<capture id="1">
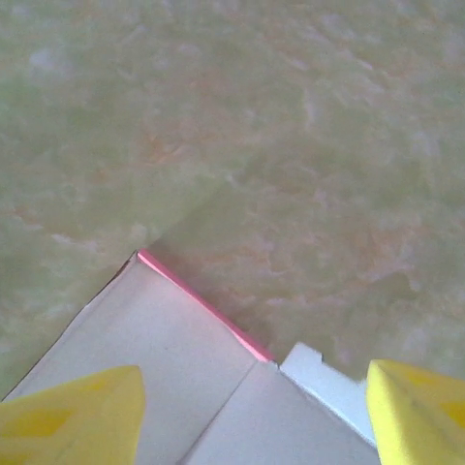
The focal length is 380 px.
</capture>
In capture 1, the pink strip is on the left.
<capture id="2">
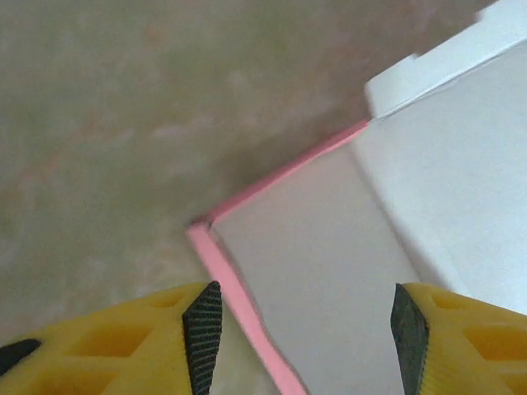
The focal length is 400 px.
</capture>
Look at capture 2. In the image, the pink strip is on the right.
